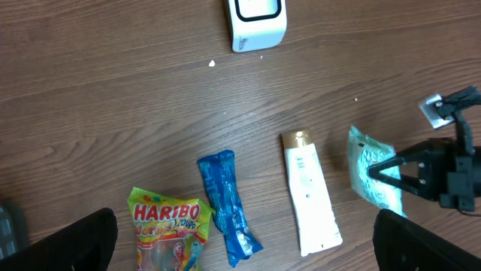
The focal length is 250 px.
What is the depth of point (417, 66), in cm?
48.2
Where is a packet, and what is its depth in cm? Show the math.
Location: (170, 219)
Opposite edges: (134, 228), (206, 241)
Apparent span = sqrt((206 - 134)**2 + (241 - 228)**2) = 73 px
Actual span ~ 10.8 cm
Depth = focal length * actual span / apparent span = 250 * 10.8 / 73 = 37.0 cm
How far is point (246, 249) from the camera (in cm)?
37.7
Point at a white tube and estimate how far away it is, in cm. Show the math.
Location: (319, 235)
Opposite edges: (288, 131), (322, 250)
Apparent span = sqrt((322 - 288)**2 + (250 - 131)**2) = 124 px
Actual span ~ 21.3 cm
Depth = focal length * actual span / apparent span = 250 * 21.3 / 124 = 42.9 cm
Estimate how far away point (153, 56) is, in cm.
41.4
